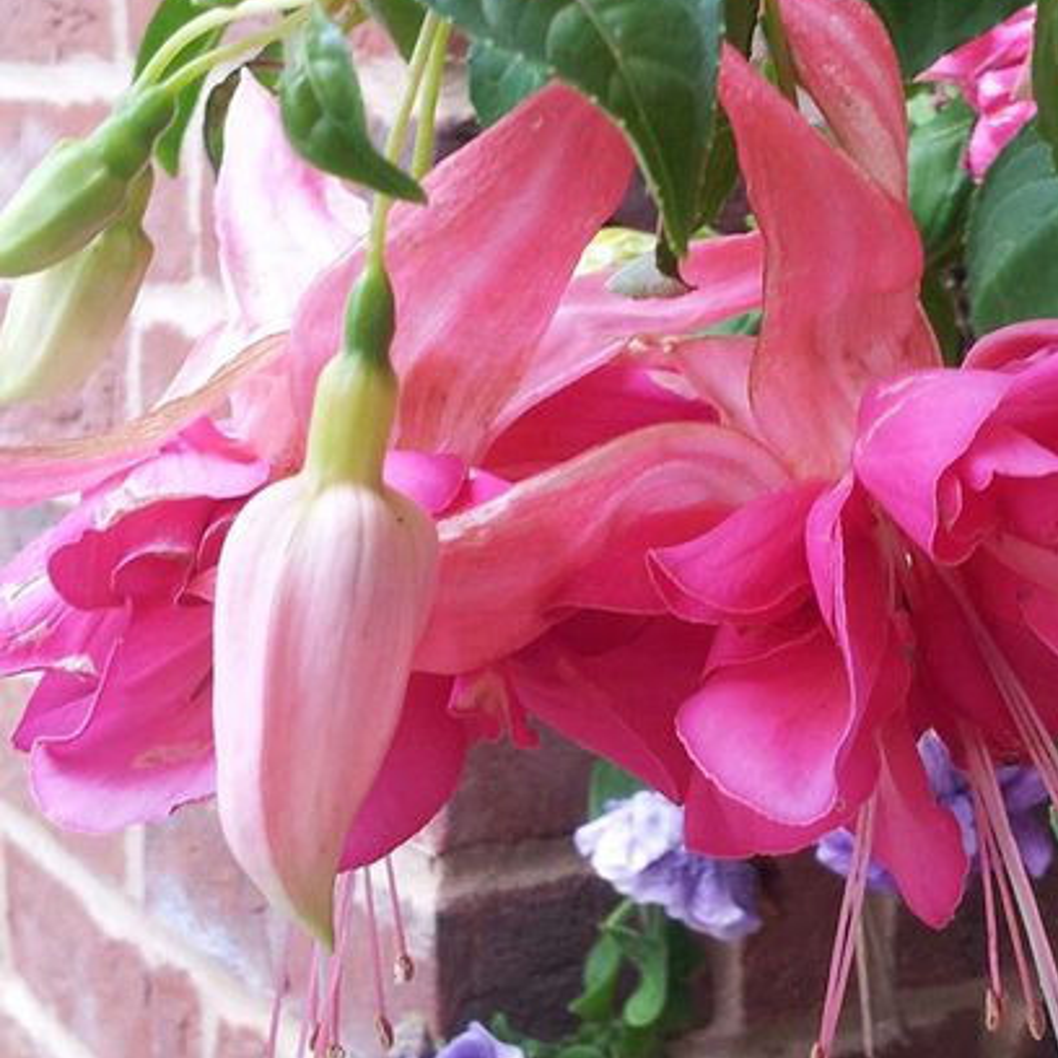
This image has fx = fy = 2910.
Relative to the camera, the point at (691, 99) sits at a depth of 0.244 m.
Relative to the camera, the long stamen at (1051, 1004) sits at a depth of 0.328 m.
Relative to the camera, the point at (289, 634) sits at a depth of 0.246 m.
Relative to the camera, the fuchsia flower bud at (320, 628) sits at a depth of 0.246 m.
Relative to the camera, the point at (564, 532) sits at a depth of 0.270 m.
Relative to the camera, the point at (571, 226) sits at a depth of 0.282 m.
